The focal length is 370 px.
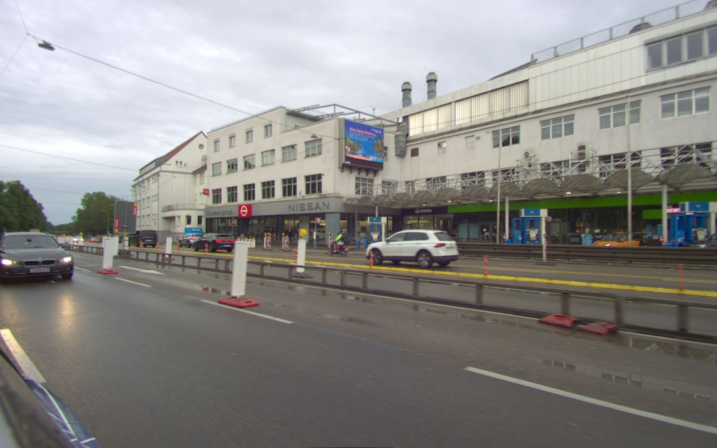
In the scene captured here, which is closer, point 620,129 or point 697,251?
point 697,251

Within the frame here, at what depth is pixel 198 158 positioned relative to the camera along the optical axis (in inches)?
2981

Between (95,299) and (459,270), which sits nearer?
(95,299)

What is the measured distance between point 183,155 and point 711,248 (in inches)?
3042

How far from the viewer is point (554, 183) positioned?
2683 cm

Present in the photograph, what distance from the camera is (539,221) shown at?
28.9m

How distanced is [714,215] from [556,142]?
1361cm

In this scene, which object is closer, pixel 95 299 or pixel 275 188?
pixel 95 299

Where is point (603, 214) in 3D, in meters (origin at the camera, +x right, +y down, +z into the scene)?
(20.45, -0.63, 30.45)

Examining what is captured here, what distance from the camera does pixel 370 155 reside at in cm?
4180

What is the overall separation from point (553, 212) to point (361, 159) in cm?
1955

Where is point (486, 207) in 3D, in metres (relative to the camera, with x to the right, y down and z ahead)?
(13.54, -1.49, 37.84)

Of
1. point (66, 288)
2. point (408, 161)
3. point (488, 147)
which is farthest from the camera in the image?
point (408, 161)

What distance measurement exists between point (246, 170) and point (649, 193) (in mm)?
43321

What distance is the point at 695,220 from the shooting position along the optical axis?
2169 centimetres

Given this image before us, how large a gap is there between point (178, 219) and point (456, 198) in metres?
51.2

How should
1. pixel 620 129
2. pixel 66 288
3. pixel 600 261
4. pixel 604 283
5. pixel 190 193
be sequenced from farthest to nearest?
pixel 190 193 → pixel 620 129 → pixel 600 261 → pixel 604 283 → pixel 66 288

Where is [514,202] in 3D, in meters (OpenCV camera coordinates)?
(15.48, -1.92, 35.64)

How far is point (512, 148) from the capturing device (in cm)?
3631

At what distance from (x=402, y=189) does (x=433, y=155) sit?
558 cm

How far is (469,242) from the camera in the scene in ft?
50.5

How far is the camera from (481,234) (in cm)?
3832

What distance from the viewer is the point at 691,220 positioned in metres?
21.8
